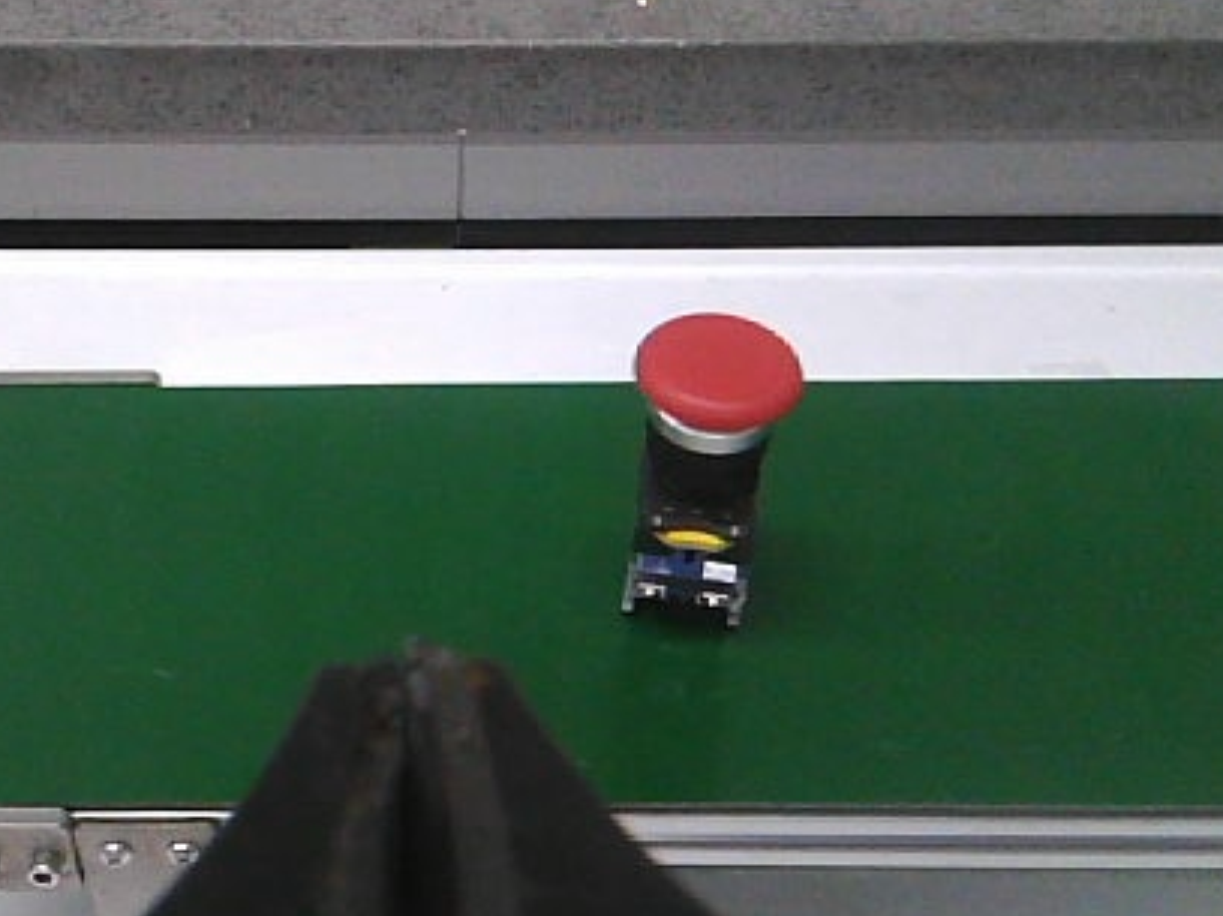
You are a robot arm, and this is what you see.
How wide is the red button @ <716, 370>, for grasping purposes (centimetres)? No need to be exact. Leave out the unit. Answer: 4
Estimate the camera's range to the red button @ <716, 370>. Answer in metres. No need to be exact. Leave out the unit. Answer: 0.34
